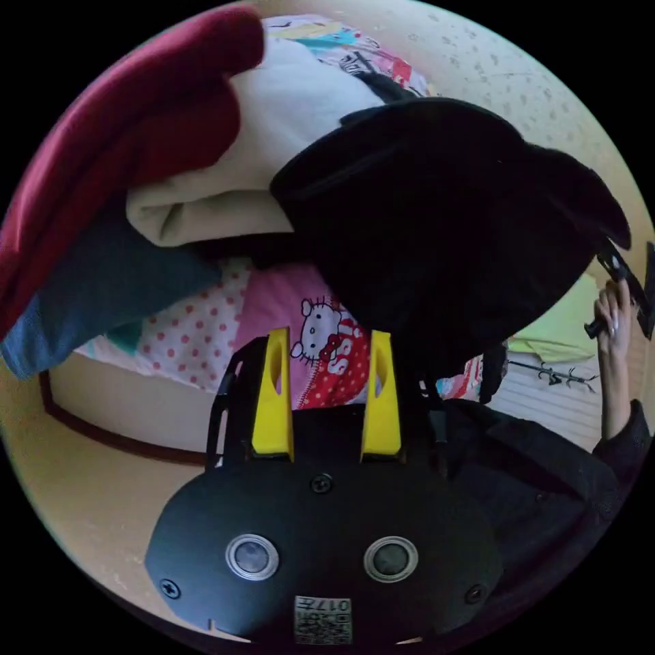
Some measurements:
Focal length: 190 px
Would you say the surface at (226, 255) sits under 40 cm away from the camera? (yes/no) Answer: Yes
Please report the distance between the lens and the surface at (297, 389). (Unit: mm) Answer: 266 mm
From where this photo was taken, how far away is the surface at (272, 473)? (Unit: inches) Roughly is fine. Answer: 2 in
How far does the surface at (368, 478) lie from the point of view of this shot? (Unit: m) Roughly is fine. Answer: 0.05 m
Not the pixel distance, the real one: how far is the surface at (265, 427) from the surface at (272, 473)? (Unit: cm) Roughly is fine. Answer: 2 cm
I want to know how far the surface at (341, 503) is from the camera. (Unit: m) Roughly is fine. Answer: 0.04 m
